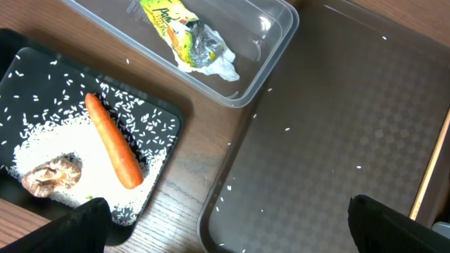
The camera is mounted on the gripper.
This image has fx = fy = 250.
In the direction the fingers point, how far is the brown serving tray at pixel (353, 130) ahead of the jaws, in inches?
9.9 inches.

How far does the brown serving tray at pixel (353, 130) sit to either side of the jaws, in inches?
Right: 7.0 inches.

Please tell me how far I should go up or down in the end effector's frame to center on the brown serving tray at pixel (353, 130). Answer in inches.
Down: 4.0 inches.

